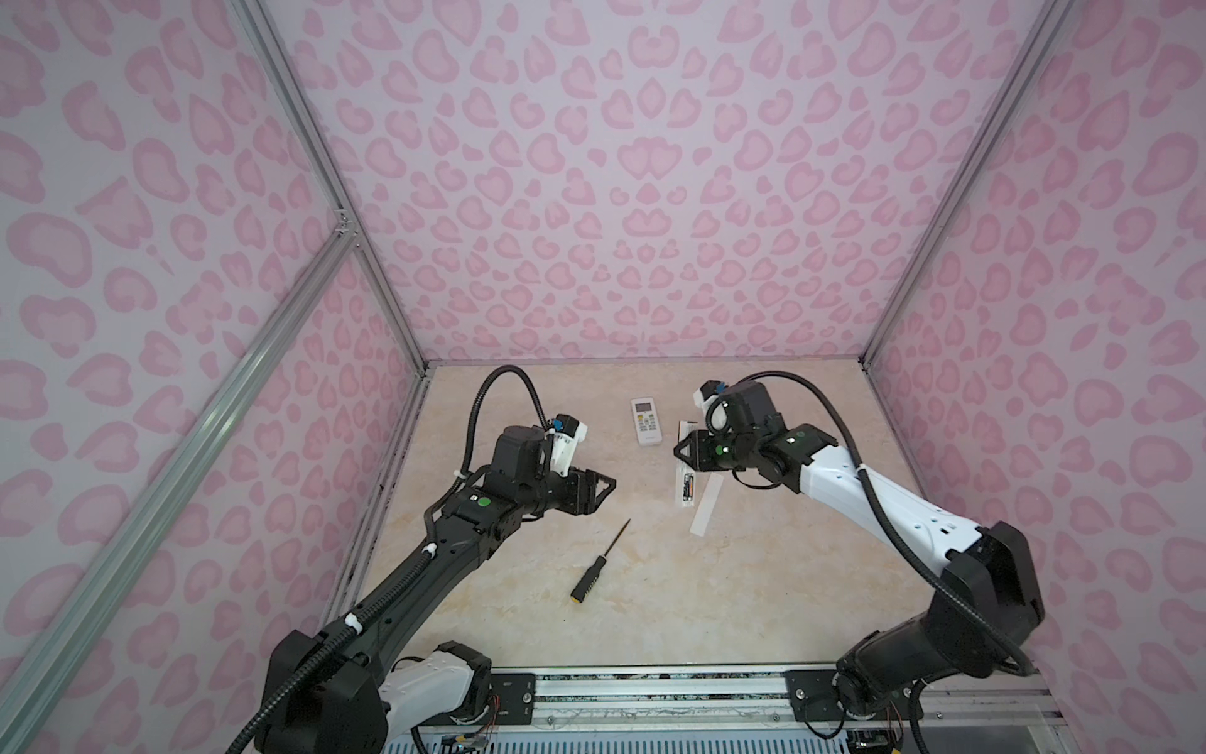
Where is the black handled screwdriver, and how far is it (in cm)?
(589, 580), 85.3 cm
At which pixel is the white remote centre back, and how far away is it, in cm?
(646, 416), 110.0 cm
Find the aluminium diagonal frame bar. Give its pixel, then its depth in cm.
(297, 300), 77.5 cm
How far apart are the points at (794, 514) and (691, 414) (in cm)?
32.1
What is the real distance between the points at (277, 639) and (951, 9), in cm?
145.1
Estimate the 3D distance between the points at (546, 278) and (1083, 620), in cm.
112.2
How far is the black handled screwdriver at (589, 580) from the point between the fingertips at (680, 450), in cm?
28.7
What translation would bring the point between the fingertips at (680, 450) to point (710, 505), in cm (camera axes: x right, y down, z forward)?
7.6, 12.5, 12.1
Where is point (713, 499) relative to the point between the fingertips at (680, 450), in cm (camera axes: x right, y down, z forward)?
8.5, 11.3, 12.7
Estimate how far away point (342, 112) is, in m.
0.808
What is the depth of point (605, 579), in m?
0.876
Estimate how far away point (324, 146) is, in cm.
83.4
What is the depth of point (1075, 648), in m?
0.721
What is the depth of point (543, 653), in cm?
80.0
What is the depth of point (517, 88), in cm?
79.9
